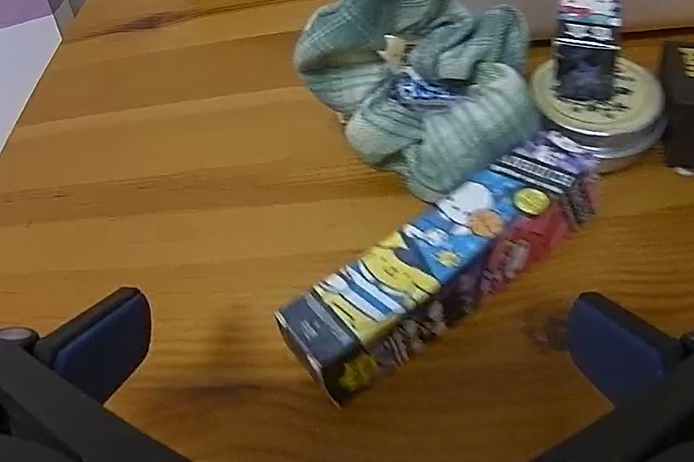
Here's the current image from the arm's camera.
the long comic-printed box distance to camera (cm) ... 18.0
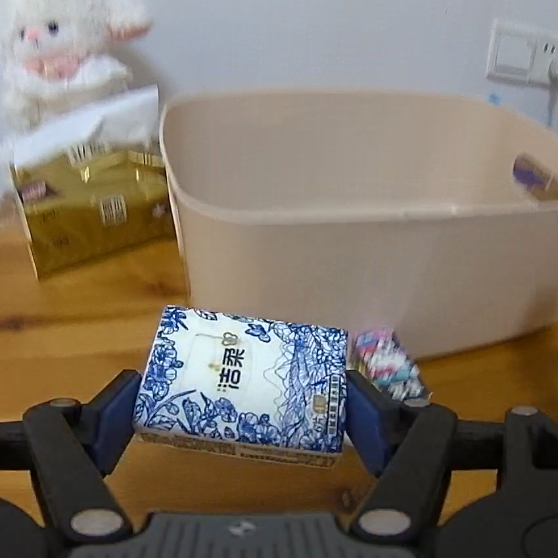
the small colourful patterned packet distance to camera (cm) ... 24.1
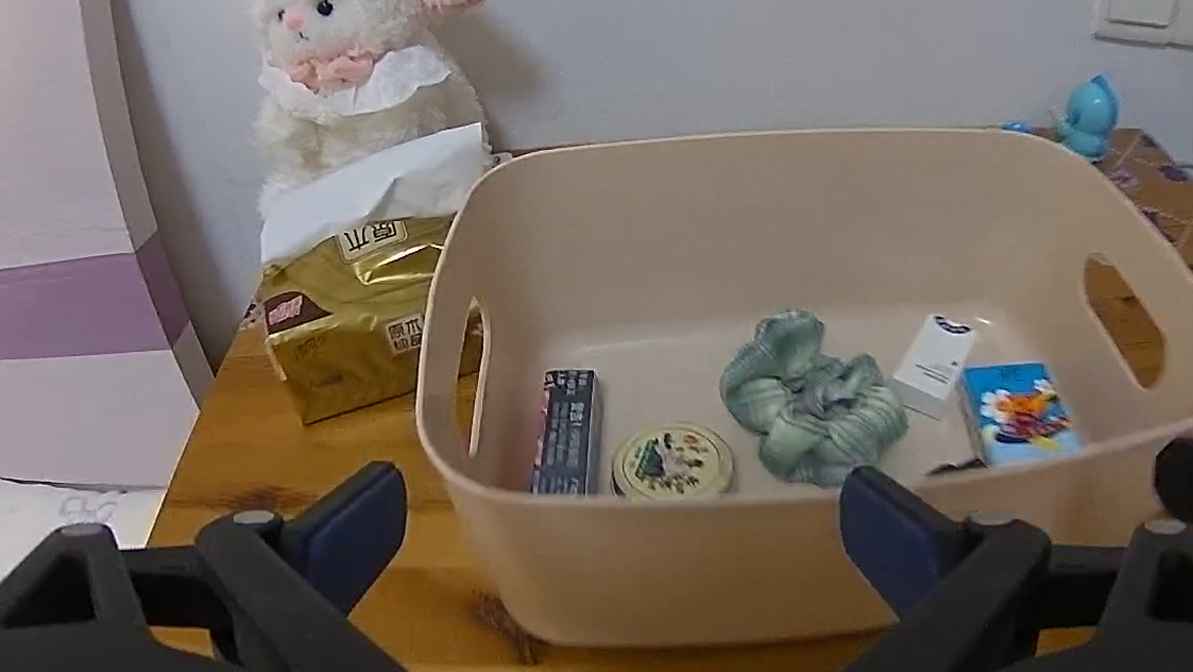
the round tin distance to camera (cm) ... 34.5
